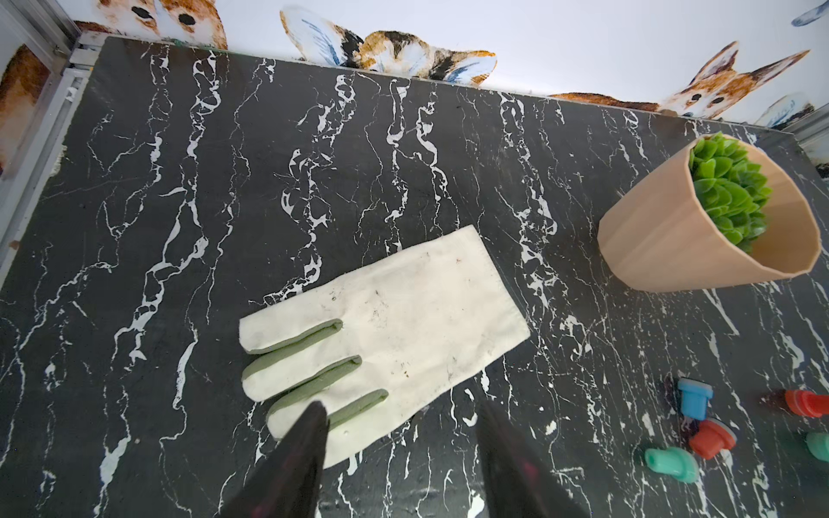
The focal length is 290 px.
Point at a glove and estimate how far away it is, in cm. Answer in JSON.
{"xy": [393, 322], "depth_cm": 27.5}
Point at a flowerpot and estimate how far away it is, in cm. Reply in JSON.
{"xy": [663, 242], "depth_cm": 27.7}
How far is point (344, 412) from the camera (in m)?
0.237
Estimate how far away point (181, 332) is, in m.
0.247
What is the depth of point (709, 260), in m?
0.254
